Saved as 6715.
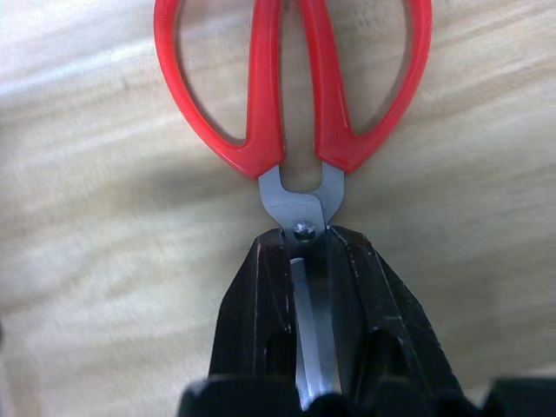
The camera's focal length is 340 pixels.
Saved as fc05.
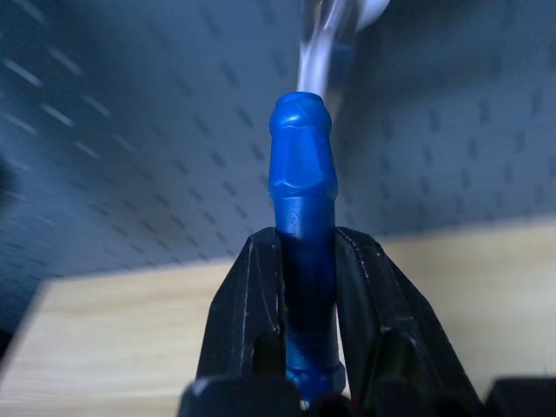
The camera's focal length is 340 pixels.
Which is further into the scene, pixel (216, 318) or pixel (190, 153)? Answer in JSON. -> {"estimate": "pixel (190, 153)"}
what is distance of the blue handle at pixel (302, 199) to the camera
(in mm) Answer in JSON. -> {"estimate_mm": 94}
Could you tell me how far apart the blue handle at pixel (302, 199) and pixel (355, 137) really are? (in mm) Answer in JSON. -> {"estimate_mm": 109}
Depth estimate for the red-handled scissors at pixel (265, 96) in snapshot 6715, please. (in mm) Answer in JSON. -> {"estimate_mm": 106}
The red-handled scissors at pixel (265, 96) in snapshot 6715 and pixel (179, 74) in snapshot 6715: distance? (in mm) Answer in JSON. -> {"estimate_mm": 30}
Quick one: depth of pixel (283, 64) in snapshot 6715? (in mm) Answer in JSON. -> {"estimate_mm": 110}
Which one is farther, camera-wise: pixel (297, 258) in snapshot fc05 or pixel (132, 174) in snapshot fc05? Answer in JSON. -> {"estimate": "pixel (132, 174) in snapshot fc05"}
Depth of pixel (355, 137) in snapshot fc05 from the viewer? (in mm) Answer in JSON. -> {"estimate_mm": 190}
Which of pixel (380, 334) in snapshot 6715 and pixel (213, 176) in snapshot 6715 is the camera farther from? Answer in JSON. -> {"estimate": "pixel (213, 176) in snapshot 6715"}
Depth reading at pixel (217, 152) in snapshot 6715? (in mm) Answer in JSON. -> {"estimate_mm": 109}
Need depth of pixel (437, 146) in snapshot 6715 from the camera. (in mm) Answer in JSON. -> {"estimate_mm": 110}
